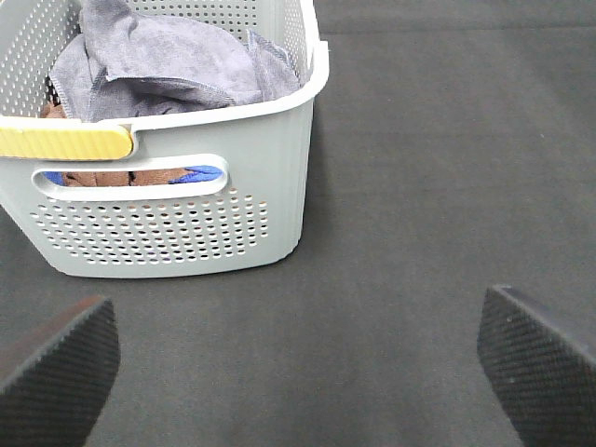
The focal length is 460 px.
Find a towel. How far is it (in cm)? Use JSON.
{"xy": [159, 60], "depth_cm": 51.2}
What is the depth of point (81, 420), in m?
0.101
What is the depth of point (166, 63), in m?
0.511
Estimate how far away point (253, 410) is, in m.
0.343
